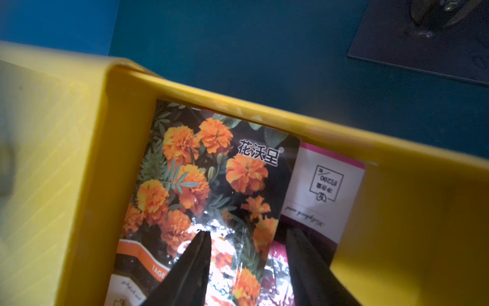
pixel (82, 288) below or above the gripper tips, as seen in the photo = below
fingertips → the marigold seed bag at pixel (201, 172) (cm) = 4.9
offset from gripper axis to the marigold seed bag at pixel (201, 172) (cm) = 3.1 left; 2.7 up
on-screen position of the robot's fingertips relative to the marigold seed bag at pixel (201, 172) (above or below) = below
